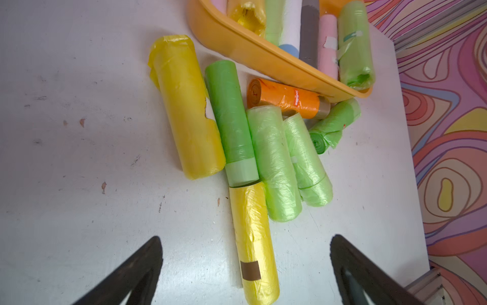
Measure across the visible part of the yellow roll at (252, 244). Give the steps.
Actual size ≈ 4.3 cm
Opposite edges: (236, 247), (272, 242)
Size in pixels = √((272 - 236)² + (247 - 242)²) = 36 px
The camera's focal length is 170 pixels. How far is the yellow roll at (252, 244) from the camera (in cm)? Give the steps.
Depth = focal length × actual size / size in pixels = 170 × 4.3 / 36 = 20.3 cm
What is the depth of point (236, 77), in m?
0.217
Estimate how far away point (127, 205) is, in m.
0.175
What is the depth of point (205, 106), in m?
0.186
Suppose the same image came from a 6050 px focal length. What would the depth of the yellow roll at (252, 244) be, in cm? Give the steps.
Depth = focal length × actual size / size in pixels = 6050 × 4.3 / 36 = 722.6 cm
